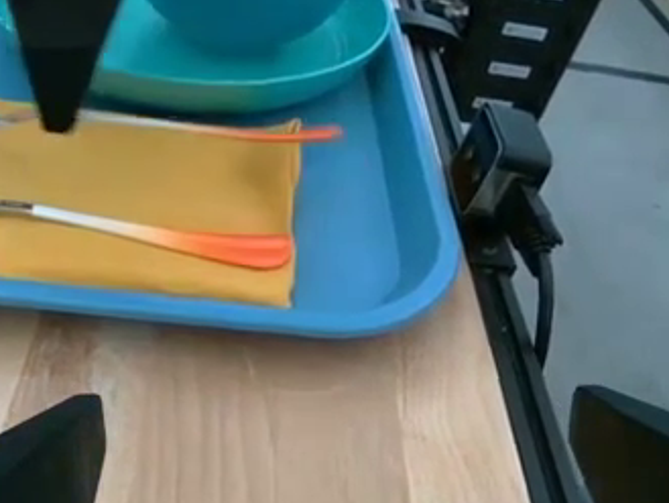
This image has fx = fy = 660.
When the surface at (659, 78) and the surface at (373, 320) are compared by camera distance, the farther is the surface at (659, 78).
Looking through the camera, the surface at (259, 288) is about 272 mm away.
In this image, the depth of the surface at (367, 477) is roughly 234 mm.
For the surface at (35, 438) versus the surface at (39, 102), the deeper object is the surface at (39, 102).
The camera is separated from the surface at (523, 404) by 275 mm.
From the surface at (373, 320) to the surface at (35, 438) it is 182 mm.
